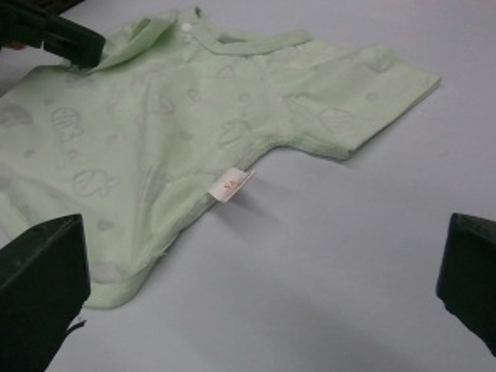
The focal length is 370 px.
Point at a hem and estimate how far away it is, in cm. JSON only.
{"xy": [161, 243], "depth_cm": 17.5}
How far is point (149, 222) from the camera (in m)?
0.19
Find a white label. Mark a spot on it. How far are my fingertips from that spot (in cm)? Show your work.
Where the fingertips would meet: pixel (257, 221), depth ~ 11.2 cm
White label: pixel (230, 186), depth ~ 17.8 cm
Ahead = object depth - fingertip depth = 17.8 - 11.2 = 6.6 cm
Right of the fingertips ~ -0.8 cm
Down from the fingertips ~ -1.3 cm
Straight-line distance = sqrt(ahead**2 + right**2 + down**2) = sqrt(6.6**2 + (-0.8)**2 + (-1.3)**2) = 6.8 cm
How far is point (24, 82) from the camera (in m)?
0.27
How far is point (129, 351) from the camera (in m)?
0.15
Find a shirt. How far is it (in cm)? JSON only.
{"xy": [168, 126], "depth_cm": 22.3}
